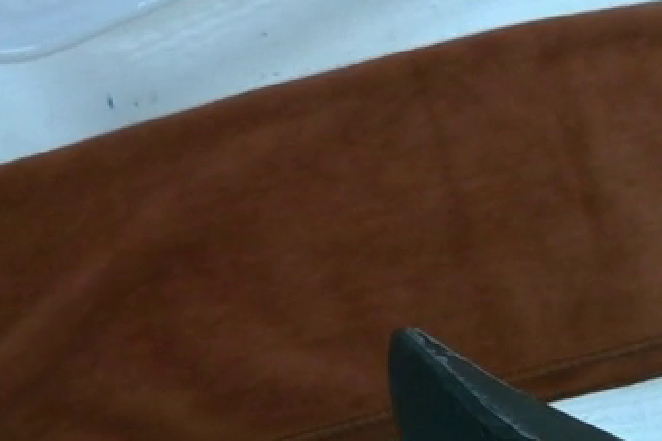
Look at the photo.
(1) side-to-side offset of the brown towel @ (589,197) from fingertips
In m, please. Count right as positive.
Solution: 0.157
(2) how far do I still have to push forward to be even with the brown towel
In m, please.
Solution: 0.131
